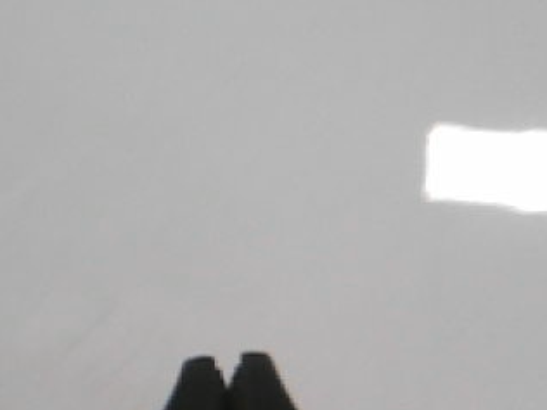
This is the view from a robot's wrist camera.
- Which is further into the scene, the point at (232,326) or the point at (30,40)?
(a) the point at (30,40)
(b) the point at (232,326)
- a
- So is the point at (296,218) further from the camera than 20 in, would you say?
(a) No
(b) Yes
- a
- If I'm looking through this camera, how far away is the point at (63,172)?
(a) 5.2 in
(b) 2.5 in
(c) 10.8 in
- c
